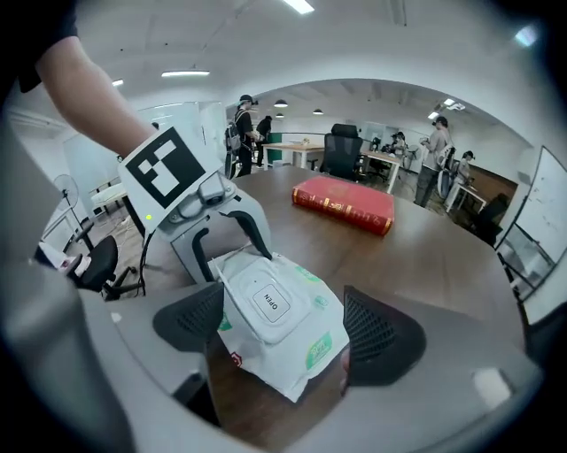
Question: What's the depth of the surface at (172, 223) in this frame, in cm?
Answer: It's roughly 12.3 cm from the lens.

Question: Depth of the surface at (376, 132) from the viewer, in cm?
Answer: The surface at (376, 132) sits about 350.2 cm away.

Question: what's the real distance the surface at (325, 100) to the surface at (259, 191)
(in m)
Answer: 5.477 m

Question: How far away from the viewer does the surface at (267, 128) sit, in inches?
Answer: The surface at (267, 128) sits about 126.2 in away.

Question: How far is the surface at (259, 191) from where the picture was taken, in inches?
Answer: Maybe 19.6 in.

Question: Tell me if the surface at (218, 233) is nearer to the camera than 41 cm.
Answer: Yes.

